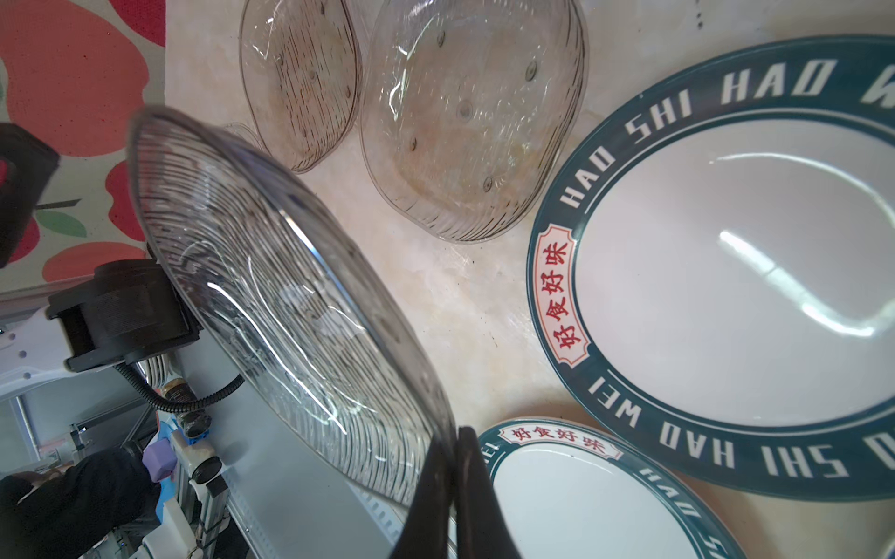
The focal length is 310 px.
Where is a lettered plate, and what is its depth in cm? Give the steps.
Position in the image: (713, 245)
Edges: (711, 60), (711, 480)
Apparent span = 480 - 60 = 420 px
Real span ≈ 18.2 cm
Distance = focal length * real span / apparent span = 310 * 18.2 / 420 = 13.4 cm
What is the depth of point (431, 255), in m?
0.24
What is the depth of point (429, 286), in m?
0.25
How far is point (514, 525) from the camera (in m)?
0.25
